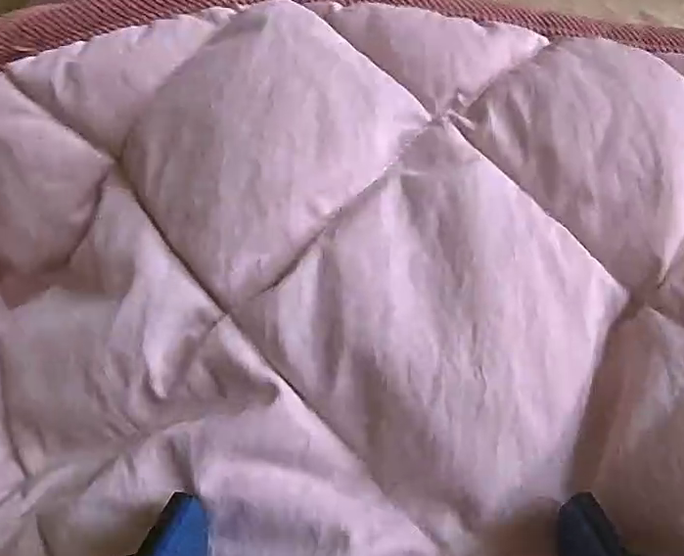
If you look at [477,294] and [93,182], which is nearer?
[477,294]

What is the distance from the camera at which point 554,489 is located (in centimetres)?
10.7

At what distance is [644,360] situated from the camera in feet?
0.366

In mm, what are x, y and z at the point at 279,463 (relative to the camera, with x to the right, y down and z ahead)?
(-12, 35, 112)

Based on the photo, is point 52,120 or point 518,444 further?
point 52,120

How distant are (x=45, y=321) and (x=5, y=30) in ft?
0.297

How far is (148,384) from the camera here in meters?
0.124

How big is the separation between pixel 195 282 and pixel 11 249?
67 mm

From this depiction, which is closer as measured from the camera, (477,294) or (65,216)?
(477,294)

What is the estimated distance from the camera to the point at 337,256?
0.412 ft

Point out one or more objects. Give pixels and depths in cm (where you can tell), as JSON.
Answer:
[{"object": "pink quilted jacket", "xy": [438, 297], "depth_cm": 12.0}, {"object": "darker corduroy hem", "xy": [486, 14]}]

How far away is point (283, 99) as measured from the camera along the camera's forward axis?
0.140m

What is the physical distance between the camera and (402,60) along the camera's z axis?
0.479ft

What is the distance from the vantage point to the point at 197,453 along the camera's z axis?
0.114 metres

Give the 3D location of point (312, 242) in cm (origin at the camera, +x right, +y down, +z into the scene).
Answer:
(-0.6, -0.8, 12.9)

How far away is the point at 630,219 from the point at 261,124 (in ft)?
0.287

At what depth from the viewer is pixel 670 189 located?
126mm

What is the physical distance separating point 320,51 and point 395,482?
0.104 meters
